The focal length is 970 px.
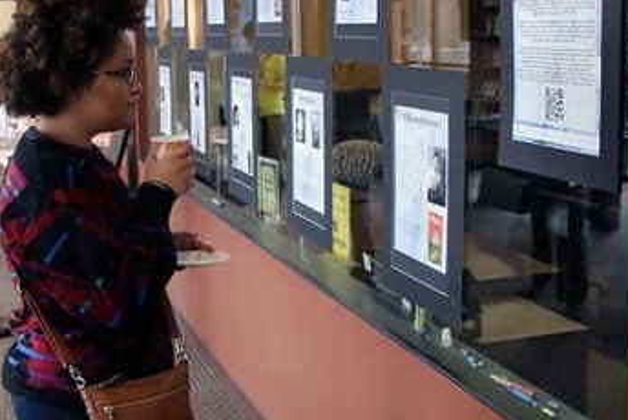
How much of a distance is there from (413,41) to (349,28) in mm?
269

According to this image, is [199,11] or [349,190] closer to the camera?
[349,190]

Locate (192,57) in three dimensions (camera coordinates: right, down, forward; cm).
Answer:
(-51, -64, 406)

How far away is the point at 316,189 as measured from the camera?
9.14 ft

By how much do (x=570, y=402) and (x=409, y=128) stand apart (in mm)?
660

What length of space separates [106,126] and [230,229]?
199 centimetres

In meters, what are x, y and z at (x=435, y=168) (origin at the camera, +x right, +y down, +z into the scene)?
(0.25, -0.09, 2.06)

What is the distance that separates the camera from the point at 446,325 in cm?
215

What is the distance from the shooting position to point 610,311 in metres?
1.98

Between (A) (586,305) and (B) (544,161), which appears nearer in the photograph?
(B) (544,161)

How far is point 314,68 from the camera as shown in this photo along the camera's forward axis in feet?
8.82

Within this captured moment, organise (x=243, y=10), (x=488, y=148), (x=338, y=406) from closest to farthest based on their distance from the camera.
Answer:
(x=488, y=148) → (x=338, y=406) → (x=243, y=10)

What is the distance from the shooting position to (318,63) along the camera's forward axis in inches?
105

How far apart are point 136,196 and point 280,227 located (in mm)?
1544

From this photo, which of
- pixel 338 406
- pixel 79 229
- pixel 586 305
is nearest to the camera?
pixel 79 229

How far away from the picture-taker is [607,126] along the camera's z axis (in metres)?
1.54

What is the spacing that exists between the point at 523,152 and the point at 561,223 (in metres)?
0.72

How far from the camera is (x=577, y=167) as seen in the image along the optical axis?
1.63 meters

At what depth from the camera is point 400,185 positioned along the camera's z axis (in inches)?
87.1

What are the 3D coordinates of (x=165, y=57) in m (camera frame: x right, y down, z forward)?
(-0.71, -0.73, 4.57)

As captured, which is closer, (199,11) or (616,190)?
(616,190)

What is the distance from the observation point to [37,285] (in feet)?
5.28

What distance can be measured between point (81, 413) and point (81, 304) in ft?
0.78
